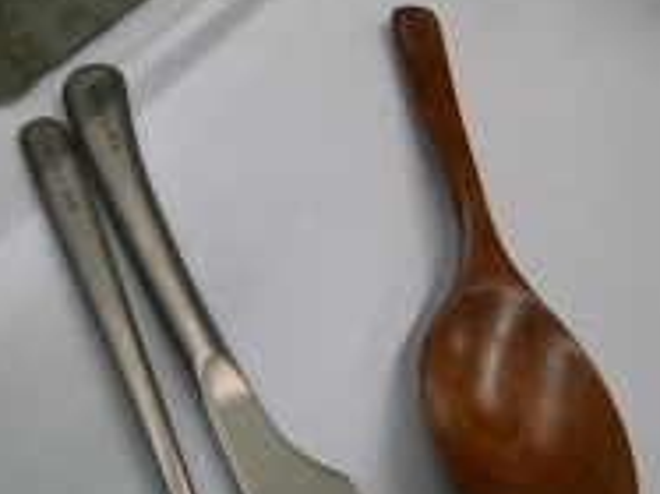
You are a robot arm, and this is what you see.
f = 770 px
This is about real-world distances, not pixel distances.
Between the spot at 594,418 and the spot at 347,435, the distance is 5.1 cm.
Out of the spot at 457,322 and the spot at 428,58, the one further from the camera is the spot at 428,58.
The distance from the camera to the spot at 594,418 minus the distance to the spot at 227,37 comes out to -8.4 cm.
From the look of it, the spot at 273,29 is 25.2 cm from the camera.
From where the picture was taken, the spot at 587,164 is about 23.3 cm away.
